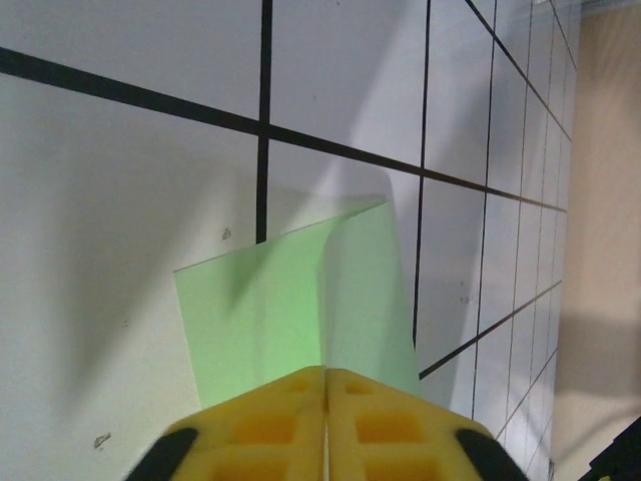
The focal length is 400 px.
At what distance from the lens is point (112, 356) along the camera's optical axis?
3.12 inches

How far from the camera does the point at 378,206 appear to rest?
155 millimetres

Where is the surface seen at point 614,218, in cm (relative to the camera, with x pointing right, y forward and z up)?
(43.6, 57.8, 3.5)

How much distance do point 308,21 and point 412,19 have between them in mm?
72

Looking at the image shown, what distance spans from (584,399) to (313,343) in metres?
0.662

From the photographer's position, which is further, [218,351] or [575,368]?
[575,368]

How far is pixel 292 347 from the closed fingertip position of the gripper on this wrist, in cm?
2.9

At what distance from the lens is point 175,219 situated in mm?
88

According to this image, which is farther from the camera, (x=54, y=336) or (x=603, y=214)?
(x=603, y=214)

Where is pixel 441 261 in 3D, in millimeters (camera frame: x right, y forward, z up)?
(65, 209, -10)

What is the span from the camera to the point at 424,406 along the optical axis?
0.072 meters

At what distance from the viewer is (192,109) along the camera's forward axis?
0.090 meters

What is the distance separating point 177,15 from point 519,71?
0.310 m

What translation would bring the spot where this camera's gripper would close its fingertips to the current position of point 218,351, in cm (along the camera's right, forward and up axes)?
(-2.7, 0.6, 0.7)

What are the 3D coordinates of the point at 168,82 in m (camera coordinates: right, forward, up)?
(-0.032, 0.085, 0.034)

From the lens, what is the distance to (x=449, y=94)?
0.667 ft

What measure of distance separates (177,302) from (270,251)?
0.031 m

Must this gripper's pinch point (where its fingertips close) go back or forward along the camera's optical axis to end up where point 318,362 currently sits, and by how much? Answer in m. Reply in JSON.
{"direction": "forward", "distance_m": 0.038}

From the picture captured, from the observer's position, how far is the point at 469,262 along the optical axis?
0.244 metres

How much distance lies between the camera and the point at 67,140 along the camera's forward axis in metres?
0.070

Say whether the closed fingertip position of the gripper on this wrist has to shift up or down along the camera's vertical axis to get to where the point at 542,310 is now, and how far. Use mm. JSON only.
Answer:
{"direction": "down", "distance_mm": 44}

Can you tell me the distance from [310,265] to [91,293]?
65 mm

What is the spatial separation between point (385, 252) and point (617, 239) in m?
0.584

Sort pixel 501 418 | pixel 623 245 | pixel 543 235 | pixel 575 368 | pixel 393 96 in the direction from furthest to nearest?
pixel 575 368 > pixel 623 245 > pixel 543 235 > pixel 501 418 > pixel 393 96

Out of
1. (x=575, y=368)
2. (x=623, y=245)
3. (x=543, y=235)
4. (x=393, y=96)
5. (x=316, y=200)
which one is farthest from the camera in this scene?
(x=575, y=368)

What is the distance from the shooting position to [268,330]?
113mm

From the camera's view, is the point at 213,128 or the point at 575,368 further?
the point at 575,368
